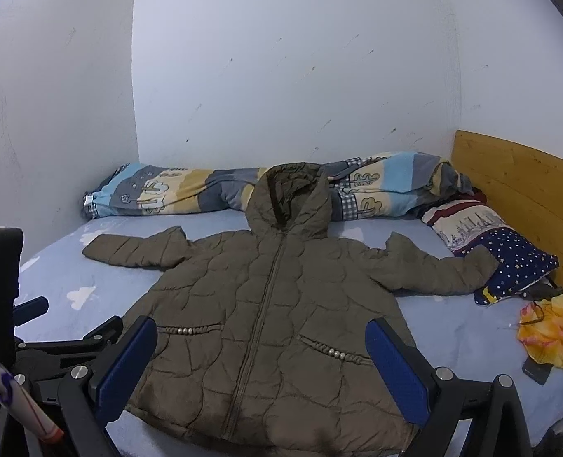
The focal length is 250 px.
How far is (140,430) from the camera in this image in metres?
0.23

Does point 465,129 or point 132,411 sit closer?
point 132,411

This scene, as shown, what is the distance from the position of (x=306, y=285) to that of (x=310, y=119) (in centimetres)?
100.8

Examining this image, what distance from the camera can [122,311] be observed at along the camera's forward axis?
442 mm

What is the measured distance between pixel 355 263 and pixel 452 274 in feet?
0.89

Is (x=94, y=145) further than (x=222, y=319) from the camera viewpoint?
Yes

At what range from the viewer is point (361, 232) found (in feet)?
2.69

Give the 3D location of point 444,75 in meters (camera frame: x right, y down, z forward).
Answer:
(0.939, -0.882, 1.023)

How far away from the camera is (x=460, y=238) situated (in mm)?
700

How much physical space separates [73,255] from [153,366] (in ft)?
2.03

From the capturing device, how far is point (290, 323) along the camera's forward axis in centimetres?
40.9

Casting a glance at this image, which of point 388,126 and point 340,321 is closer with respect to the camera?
point 340,321

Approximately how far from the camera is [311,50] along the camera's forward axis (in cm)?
107.2

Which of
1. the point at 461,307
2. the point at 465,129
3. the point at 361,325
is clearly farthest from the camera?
the point at 465,129

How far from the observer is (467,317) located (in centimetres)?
42.6

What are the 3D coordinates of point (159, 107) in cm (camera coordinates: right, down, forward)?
(-70.1, -73.3, 124.8)

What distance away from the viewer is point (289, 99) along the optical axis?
120.0 centimetres

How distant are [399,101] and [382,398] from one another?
1.36 metres

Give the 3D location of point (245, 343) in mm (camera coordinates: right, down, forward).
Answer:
(-55, 181, 366)

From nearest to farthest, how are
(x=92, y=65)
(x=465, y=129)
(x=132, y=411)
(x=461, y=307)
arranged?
(x=132, y=411) → (x=461, y=307) → (x=92, y=65) → (x=465, y=129)

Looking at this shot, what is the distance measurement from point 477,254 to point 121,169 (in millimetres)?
1570

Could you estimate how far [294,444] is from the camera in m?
0.22

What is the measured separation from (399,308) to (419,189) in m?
0.60
